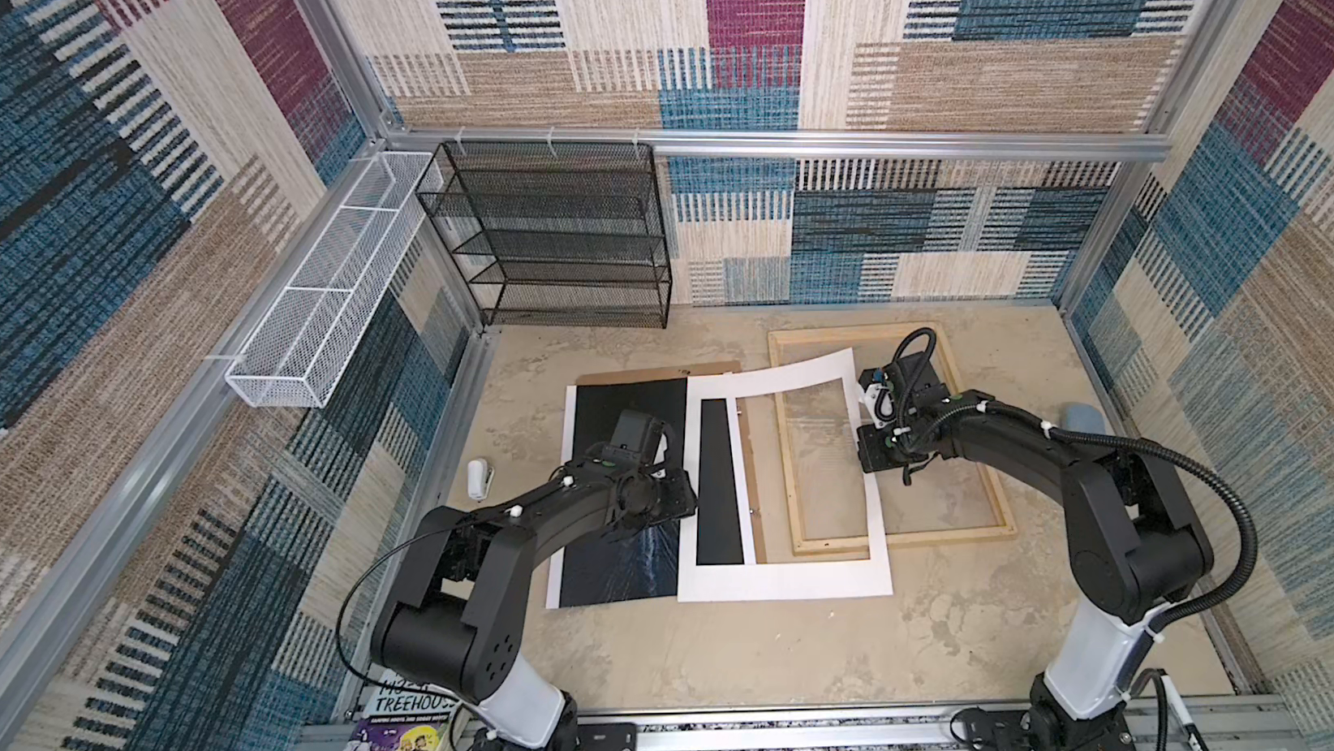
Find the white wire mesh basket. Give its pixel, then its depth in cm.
(296, 356), 71.4 cm
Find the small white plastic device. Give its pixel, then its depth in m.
(479, 476), 0.964 m
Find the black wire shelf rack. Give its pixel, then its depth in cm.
(543, 234), 112.9 cm
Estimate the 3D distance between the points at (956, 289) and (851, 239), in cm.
26.3
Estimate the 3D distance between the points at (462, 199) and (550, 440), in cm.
42.3
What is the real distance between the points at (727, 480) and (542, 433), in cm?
33.3
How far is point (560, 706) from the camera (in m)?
0.653
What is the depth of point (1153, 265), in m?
1.012
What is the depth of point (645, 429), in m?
0.773
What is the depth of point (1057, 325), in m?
1.215
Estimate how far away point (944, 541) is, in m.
0.910
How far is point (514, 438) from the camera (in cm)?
104.8
